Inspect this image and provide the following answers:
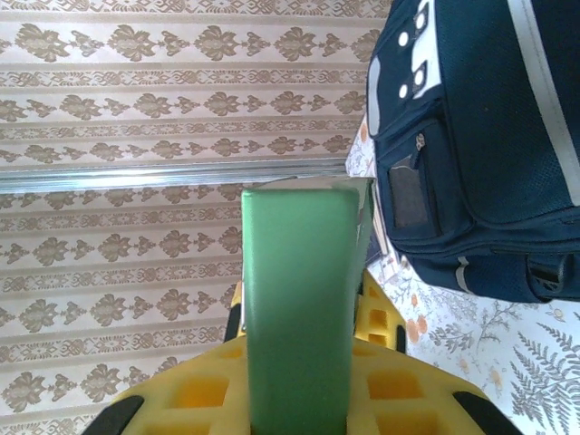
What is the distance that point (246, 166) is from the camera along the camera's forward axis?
2.961ft

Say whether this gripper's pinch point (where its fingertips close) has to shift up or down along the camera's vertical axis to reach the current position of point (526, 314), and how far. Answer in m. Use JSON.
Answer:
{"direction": "down", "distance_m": 0.058}

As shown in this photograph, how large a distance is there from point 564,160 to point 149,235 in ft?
2.636

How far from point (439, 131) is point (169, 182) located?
71.8 cm

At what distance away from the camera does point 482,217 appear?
272 millimetres

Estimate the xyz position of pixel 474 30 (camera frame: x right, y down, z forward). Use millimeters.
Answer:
(136, -140, 262)

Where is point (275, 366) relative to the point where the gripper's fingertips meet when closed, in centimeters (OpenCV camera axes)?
(-0.4, -1.2, -3.7)

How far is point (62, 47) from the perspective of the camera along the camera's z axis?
22.20 inches

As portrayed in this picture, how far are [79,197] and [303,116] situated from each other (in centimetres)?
57.2

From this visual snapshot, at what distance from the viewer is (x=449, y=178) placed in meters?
0.315

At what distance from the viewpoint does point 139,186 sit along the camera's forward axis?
34.64 inches

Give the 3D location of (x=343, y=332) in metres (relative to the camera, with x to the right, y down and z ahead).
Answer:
(0.008, 0.018, 0.055)

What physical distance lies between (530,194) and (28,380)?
2.843 feet

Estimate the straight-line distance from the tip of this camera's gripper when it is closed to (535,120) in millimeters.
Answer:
211

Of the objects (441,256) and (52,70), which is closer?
(441,256)

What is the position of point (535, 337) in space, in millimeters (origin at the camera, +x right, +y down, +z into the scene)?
(230, 114, 332)

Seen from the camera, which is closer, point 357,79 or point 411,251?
point 411,251

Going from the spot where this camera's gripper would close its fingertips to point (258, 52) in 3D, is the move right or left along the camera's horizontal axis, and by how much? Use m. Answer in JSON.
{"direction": "left", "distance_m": 0.061}

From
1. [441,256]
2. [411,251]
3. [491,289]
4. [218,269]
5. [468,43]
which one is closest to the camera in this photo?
[468,43]

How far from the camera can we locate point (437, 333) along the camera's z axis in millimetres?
507

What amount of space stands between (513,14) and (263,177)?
74.3 centimetres

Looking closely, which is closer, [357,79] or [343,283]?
[343,283]

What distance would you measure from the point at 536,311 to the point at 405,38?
12.11 inches

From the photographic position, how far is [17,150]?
2.502 ft

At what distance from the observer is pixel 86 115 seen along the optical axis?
698 mm

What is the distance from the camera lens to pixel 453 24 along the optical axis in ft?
0.942

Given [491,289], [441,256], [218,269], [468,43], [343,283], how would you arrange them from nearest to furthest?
1. [343,283]
2. [468,43]
3. [491,289]
4. [441,256]
5. [218,269]
